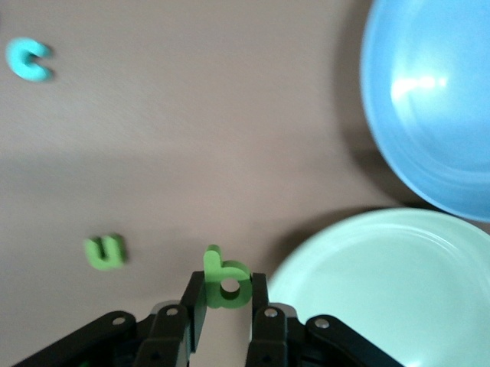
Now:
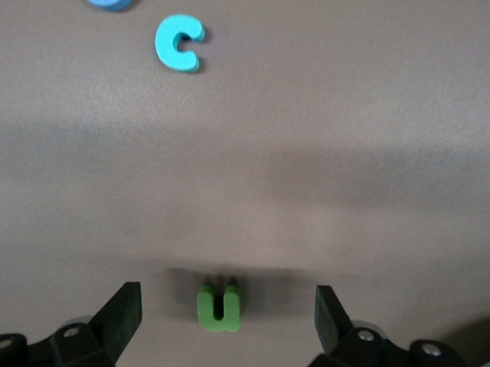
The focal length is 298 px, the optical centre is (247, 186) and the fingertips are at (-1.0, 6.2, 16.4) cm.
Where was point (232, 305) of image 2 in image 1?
[113, 247]
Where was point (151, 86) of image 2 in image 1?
[18, 94]
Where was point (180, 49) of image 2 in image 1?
[29, 64]
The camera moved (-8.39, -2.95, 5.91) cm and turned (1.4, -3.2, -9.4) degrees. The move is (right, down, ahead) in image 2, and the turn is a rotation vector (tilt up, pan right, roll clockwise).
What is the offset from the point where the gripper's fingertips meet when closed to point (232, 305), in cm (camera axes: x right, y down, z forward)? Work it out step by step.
Match in image 1: (113, 247)
Lens distortion: small
With the camera's turn undone = (113, 247) rotated by (-1.4, 3.2, 9.4) degrees = (123, 232)
Disparity in x = 123 - 232 = -109 px
Pixels from centre = 123 - 247 = -124 px
Depth = (focal length * move right - pixels from centre * move ahead) / disparity = (298 * (-8.39) - (-124) * 5.91) / (-109) = (-2500.22 - (-732.84)) / (-109) = -1767.38 / (-109) = 16.2 cm
Right of the camera = (x - centre x) * depth / focal length = (232 - 247) * 16.2 / 298 = -0.8 cm
Down from the camera = (y - centre y) * depth / focal length = (305 - 186) * 16.2 / 298 = 6.5 cm
From the fingertips = (right, down, depth) - fingertips = (-0.8, 6.5, 16.2) - (-1.0, 6.2, 16.4) = (0.2, 0.3, -0.2) cm
Would the fingertips close on that exact spot? yes
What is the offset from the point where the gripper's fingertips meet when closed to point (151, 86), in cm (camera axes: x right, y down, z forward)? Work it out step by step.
Match in image 1: (18, 94)
Lens distortion: small
With the camera's turn undone = (18, 94) rotated by (-1.4, 3.2, 9.4) degrees = (61, 72)
Disparity in x = 61 - 151 = -90 px
Pixels from centre = 61 - 247 = -186 px
Depth = (focal length * move right - pixels from centre * move ahead) / disparity = (298 * (-8.39) - (-186) * 5.91) / (-90) = (-2500.22 - (-1099.26)) / (-90) = -1400.96 / (-90) = 15.6 cm
Right of the camera = (x - centre x) * depth / focal length = (151 - 247) * 15.6 / 298 = -5.0 cm
Down from the camera = (y - centre y) * depth / focal length = (86 - 186) * 15.6 / 298 = -5.2 cm
From the fingertips = (right, down, depth) - fingertips = (-5.0, -5.2, 15.6) - (-1.0, 6.2, 16.4) = (-4.0, -11.4, -0.8) cm
Would the fingertips close on that exact spot? no
